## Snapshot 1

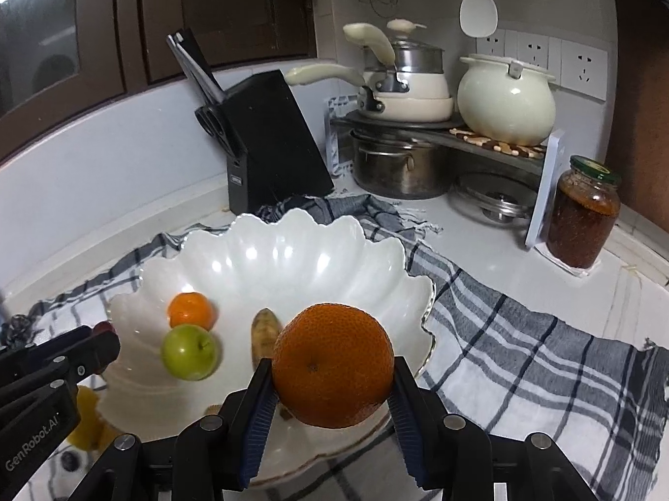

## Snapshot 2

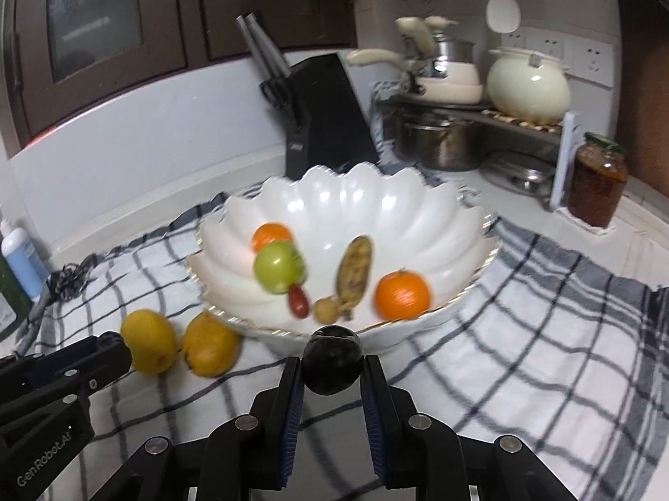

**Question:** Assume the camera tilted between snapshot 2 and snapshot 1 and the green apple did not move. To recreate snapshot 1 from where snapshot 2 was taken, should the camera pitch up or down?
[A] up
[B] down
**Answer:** A

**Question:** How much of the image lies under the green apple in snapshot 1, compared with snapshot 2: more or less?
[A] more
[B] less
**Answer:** B

